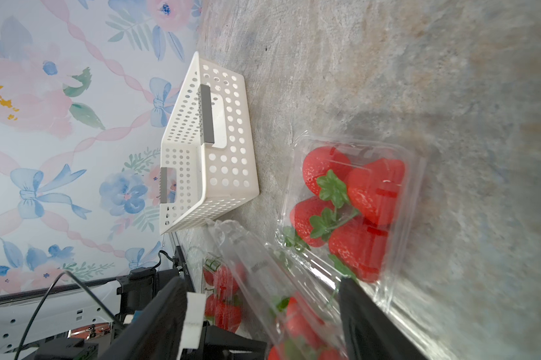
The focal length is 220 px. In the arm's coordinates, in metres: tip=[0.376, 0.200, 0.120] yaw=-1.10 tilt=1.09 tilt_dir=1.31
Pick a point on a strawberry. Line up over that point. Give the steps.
Strawberry: pixel (374, 181)
Going straight down, the gripper lands at: (367, 264)
Error right in the picture ≈ 0.010 m
Error up in the picture ≈ 0.049 m
Picture right, in the arm's axes = (cos(yaw), sin(yaw)) = (cos(-1.10), sin(-1.10)) = (0.454, -0.891)
Picture up, in the arm's axes = (-sin(yaw), cos(yaw)) = (0.891, 0.454)
Move = error right × picture right + error up × picture up = 0.010 × (0.454, -0.891) + 0.049 × (0.891, 0.454) = (0.048, 0.013) m
New position = tip + move = (0.376, 0.200) + (0.048, 0.013) = (0.424, 0.213) m
Distance to move = √(0.048² + 0.013²) = 0.050 m
Lined up to begin with (within 0.02 m)? 0.050 ≥ 0.02, so no
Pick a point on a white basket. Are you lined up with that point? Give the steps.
White basket: pixel (206, 147)
Going straight down, the gripper lands at: (367, 264)
Error right in the picture ≈ -0.172 m
Error up in the picture ≈ 0.099 m
Picture right, in the arm's axes = (cos(yaw), sin(yaw)) = (cos(-1.10), sin(-1.10)) = (0.454, -0.891)
Picture up, in the arm's axes = (-sin(yaw), cos(yaw)) = (0.891, 0.454)
Move = error right × picture right + error up × picture up = -0.172 × (0.454, -0.891) + 0.099 × (0.891, 0.454) = (0.010, 0.198) m
New position = tip + move = (0.376, 0.200) + (0.010, 0.198) = (0.386, 0.398) m
Distance to move = √(0.010² + 0.198²) = 0.198 m
Lined up (within 0.02 m)? 0.198 ≥ 0.02, so no
